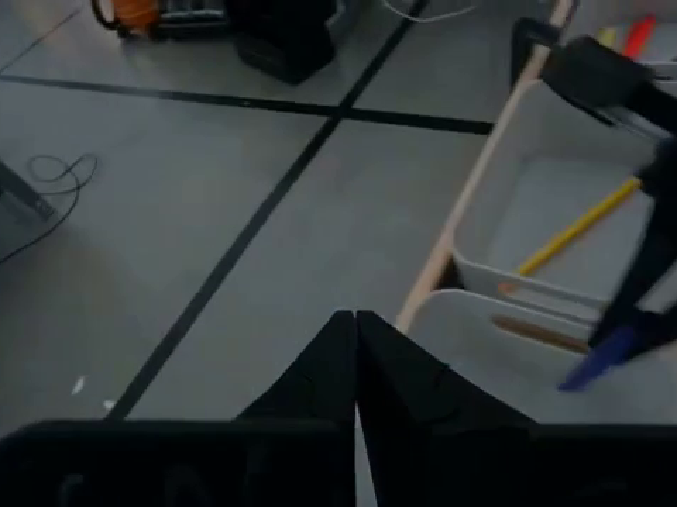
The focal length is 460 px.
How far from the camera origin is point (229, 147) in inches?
81.62

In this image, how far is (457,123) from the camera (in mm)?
1739

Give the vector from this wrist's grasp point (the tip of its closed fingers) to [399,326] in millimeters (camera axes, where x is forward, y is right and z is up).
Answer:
(207, 36, -30)

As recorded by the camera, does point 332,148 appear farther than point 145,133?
No

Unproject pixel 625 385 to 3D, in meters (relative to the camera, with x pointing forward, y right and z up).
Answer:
(0.269, 0.166, -0.077)

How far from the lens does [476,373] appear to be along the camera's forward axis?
0.325m

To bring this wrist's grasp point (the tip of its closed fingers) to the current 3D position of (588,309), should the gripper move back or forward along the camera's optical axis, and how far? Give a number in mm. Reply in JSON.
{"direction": "forward", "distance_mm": 160}

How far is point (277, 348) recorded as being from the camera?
137.5 cm

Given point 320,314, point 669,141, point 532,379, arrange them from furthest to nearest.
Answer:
point 320,314, point 532,379, point 669,141

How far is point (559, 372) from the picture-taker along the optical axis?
0.958ft

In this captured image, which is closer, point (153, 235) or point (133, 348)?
point (133, 348)

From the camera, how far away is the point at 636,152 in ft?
1.256

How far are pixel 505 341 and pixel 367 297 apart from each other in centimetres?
109.5

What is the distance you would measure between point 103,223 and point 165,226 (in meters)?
0.367

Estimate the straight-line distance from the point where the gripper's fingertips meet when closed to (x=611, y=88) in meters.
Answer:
0.144

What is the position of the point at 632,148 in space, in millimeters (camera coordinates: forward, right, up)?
(382, 241, 86)

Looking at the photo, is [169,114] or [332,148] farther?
[169,114]

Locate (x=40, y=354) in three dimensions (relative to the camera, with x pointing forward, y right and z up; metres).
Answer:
(1.640, -1.111, -0.376)

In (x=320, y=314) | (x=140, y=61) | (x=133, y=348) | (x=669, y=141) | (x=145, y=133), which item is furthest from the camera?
(x=140, y=61)

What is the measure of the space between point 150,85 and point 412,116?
1.721 meters

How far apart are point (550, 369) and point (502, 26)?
2116mm

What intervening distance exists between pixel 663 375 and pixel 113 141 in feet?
8.766

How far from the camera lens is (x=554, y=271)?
356mm

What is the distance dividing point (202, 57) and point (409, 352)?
9.855 ft

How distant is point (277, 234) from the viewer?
1.661 m

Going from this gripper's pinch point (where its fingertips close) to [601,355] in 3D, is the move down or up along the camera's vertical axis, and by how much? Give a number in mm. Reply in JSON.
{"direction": "down", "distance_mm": 24}

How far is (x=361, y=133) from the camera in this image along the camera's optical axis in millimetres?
1863
